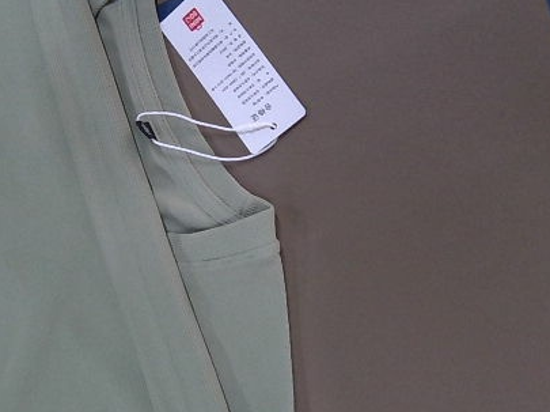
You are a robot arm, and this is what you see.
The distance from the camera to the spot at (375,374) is 0.36 meters.
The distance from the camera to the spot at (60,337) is 0.41 meters.
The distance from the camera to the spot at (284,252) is 0.37 meters.
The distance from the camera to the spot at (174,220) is 0.38 meters.
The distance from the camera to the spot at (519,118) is 0.33 meters.
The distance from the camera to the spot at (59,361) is 0.41 meters.
